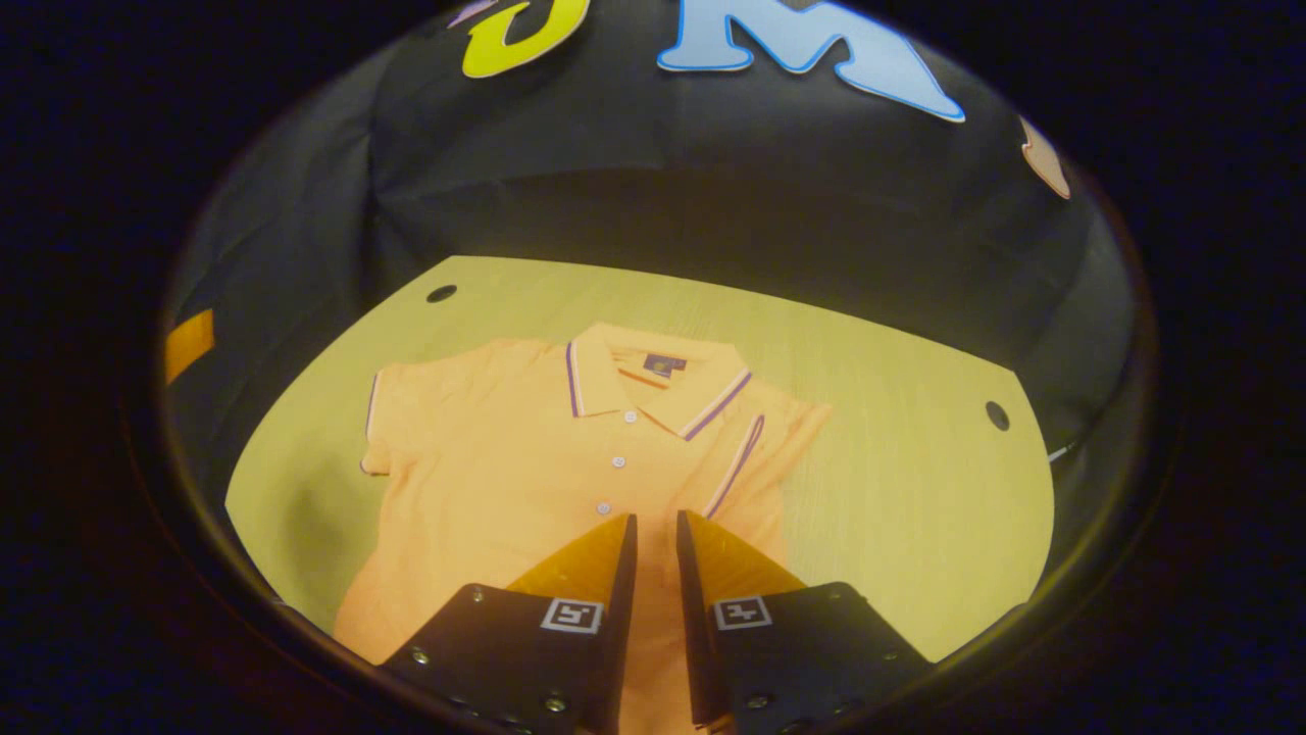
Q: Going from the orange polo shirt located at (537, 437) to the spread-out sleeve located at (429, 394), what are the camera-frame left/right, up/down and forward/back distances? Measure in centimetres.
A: left 12.3 centimeters; up 3.5 centimeters; forward 1.5 centimeters
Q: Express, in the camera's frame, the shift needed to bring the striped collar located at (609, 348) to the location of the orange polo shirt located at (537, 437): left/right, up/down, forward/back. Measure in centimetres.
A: left 4.8 centimeters; down 8.7 centimeters; back 8.3 centimeters
